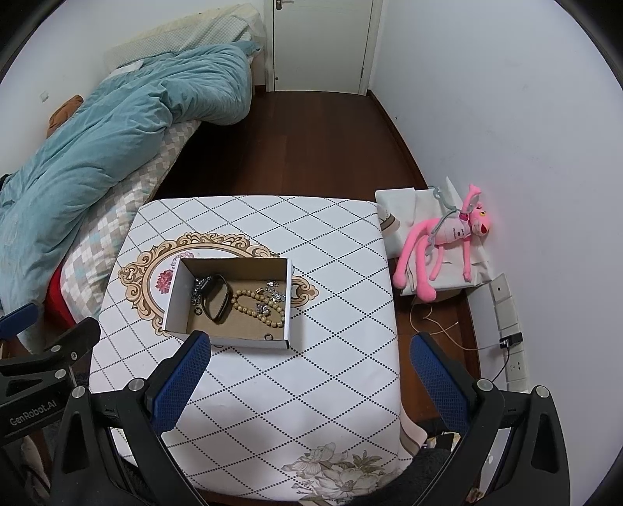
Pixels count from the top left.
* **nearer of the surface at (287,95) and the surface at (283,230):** surface at (283,230)
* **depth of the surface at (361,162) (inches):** 50.3
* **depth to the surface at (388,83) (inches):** 53.7
